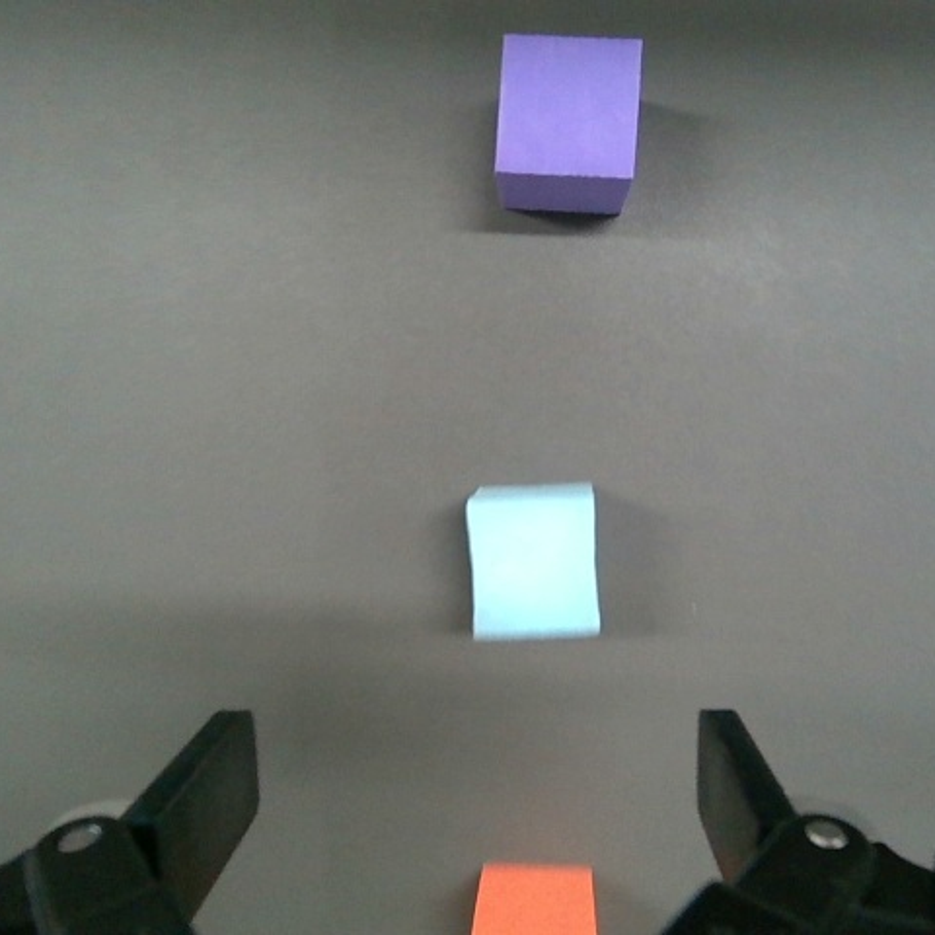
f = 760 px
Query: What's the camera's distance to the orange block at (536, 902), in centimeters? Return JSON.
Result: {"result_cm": 38.4}
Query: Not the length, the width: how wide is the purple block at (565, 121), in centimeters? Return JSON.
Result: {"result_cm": 6.2}
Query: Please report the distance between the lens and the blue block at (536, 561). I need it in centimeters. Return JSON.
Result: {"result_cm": 34.8}
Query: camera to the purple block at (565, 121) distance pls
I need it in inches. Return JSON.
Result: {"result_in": 12.9}
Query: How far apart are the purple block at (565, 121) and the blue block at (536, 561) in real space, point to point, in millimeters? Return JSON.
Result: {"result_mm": 196}
